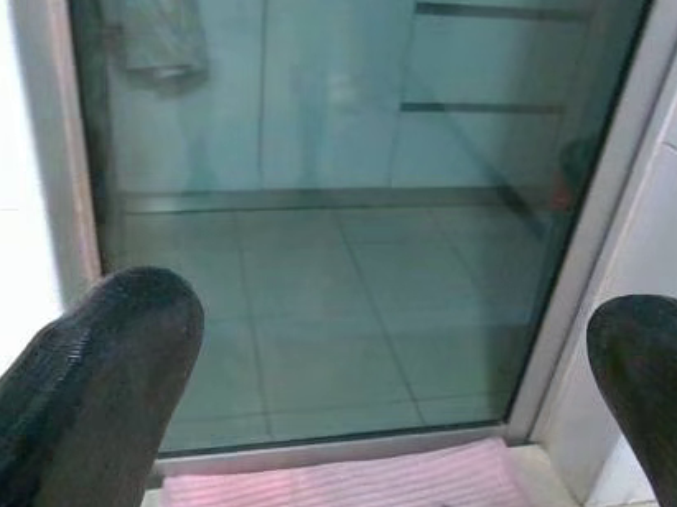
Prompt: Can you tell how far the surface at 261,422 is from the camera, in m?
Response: 0.985

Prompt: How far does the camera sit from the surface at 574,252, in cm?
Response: 89.8

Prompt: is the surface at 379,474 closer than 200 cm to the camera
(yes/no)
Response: yes

